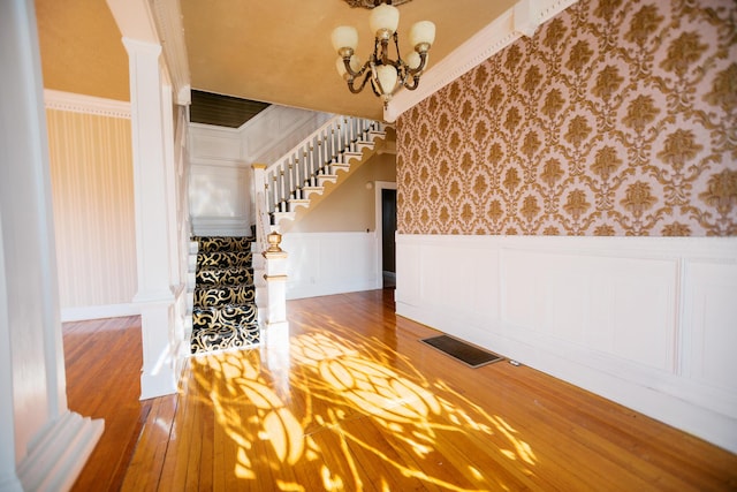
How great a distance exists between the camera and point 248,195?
5500mm

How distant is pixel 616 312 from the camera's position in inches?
81.6

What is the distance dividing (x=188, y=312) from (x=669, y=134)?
13.5 ft

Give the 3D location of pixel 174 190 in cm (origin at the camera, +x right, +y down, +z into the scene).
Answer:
(-161, -46, 261)

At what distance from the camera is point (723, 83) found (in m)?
1.61

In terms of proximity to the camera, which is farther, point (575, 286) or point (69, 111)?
point (69, 111)

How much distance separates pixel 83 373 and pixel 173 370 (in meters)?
0.94

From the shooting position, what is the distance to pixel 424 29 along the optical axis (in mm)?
1729

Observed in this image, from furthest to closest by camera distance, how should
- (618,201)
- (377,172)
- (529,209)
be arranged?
(377,172)
(529,209)
(618,201)

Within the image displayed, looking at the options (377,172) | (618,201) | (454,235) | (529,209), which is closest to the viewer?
(618,201)

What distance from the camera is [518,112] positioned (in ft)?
8.64

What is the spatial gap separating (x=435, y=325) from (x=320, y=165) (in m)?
3.24

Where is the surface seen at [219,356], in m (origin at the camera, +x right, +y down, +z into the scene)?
(-1.41, 1.04, 2.97)

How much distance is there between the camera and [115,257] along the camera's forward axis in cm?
418

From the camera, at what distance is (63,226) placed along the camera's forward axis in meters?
3.93

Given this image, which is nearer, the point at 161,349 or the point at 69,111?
the point at 161,349

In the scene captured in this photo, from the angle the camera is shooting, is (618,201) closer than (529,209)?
Yes

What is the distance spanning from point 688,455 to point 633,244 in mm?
1131

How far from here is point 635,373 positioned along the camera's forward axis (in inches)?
78.3

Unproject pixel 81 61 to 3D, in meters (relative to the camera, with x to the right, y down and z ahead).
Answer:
(-2.83, -1.81, 3.10)

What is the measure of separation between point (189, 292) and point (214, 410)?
6.00 ft

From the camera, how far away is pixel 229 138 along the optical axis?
17.7 ft

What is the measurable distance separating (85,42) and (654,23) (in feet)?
13.9
